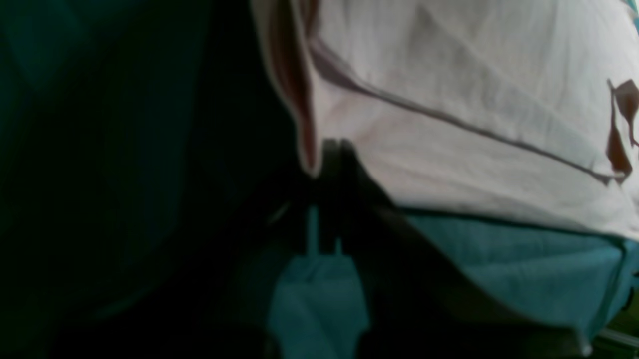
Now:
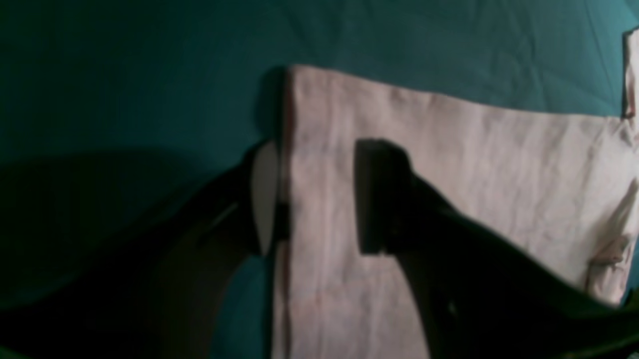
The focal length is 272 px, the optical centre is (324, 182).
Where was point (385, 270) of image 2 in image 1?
[411, 141]
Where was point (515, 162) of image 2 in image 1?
[533, 66]
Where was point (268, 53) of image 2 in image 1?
out of view
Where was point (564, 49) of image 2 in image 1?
out of view
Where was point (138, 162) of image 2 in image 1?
out of view
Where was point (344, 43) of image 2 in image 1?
out of view
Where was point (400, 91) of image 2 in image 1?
out of view
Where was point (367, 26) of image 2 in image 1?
out of view
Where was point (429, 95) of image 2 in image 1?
out of view
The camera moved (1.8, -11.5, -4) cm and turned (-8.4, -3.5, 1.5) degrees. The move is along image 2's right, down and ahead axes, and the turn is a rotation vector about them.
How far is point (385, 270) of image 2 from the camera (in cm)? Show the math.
Match in image 1: (411, 141)
Lens distortion: small
Without the rotation = (411, 141) rotated by (8.4, 3.5, -1.5) degrees = (431, 95)
Shift in y = 95 − 270 = -175 px
Pixels from centre = 95 − 182 = -87 px
Depth = (focal length × move down − pixels from centre × move ahead) / shift = (272 × (-11.5) − (-87) × (-4)) / (-175) = (-3128 − 348) / (-175) = -3476 / (-175) = 19.9 cm
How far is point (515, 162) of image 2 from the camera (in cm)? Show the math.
Match in image 1: (533, 66)
Lens distortion: small
Without the rotation = (533, 66) rotated by (8.4, 3.5, -1.5) degrees = (576, 1)
Shift in y = 1 − 162 = -161 px
Pixels from centre = 1 − 182 = -181 px
Depth = (focal length × move down − pixels from centre × move ahead) / shift = (272 × (-11.5) − (-181) × (-4)) / (-161) = (-3128 − 724) / (-161) = -3852 / (-161) = 23.9 cm
